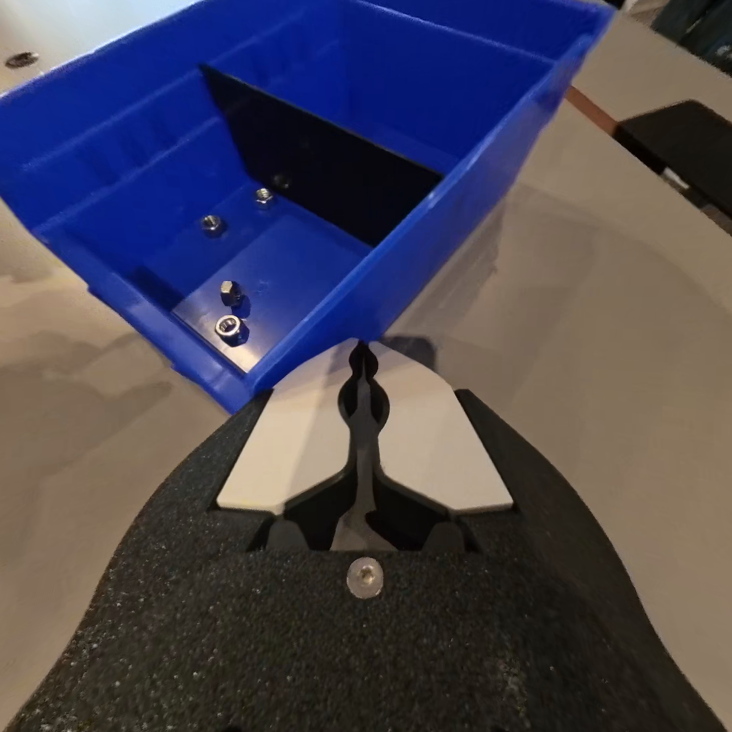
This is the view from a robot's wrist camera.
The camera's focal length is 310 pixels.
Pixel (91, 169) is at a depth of 7.2 in.
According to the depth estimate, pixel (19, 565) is 6.3 in from the camera.
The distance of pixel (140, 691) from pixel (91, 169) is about 10.0 in.
